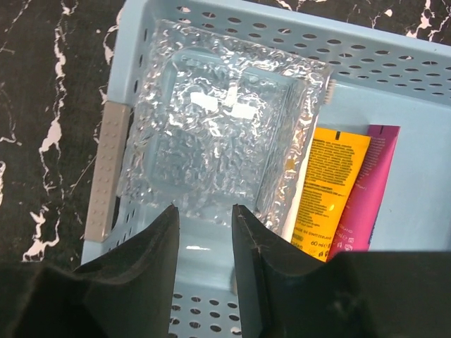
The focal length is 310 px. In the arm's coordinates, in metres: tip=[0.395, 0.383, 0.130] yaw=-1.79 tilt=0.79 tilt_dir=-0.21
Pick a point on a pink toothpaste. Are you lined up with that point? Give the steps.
Pink toothpaste: pixel (359, 214)
Spot straight below the gripper: (199, 183)
Gap right in the picture: about 0.119 m
Gap up in the picture: about -0.021 m
Picture right, in the arm's axes = (cos(yaw), sin(yaw)) = (cos(-1.79), sin(-1.79)) = (-0.217, -0.976)
Picture up, in the arm's axes = (-sin(yaw), cos(yaw)) = (0.976, -0.217)
Move = gap right * picture right + gap up * picture up = 0.119 * (-0.217, -0.976) + (-0.021) * (0.976, -0.217) = (-0.046, -0.112) m
New position = tip + move = (0.395, 0.383) + (-0.046, -0.112) = (0.349, 0.271) m
Length of the move = sqrt((-0.046)^2 + (-0.112)^2) = 0.121 m
Lined up (within 0.02 m)? 0.121 >= 0.02, so no
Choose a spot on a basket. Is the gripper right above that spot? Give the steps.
Basket: pixel (417, 84)
Spot straight below the gripper: (199, 183)
Gap right in the picture: about 0.159 m
Gap up in the picture: about 0.074 m
Picture right, in the arm's axes = (cos(yaw), sin(yaw)) = (cos(-1.79), sin(-1.79)) = (-0.217, -0.976)
Picture up, in the arm's axes = (-sin(yaw), cos(yaw)) = (0.976, -0.217)
Move = gap right * picture right + gap up * picture up = 0.159 * (-0.217, -0.976) + 0.074 * (0.976, -0.217) = (0.038, -0.171) m
New position = tip + move = (0.395, 0.383) + (0.038, -0.171) = (0.433, 0.212) m
Length of the move = sqrt(0.038^2 + (-0.171)^2) = 0.175 m
Lined up (within 0.02 m)? 0.175 >= 0.02, so no
